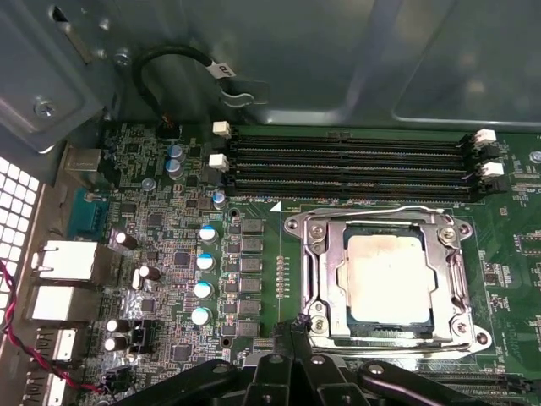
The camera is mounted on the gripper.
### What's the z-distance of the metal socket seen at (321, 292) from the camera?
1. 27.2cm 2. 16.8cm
2

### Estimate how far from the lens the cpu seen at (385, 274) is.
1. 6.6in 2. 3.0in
1

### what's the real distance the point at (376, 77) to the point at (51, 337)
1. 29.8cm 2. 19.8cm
2

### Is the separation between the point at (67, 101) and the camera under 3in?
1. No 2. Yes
1

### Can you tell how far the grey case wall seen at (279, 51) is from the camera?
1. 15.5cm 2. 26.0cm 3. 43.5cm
1

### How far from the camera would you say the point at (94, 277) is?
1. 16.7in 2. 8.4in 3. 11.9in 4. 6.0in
4

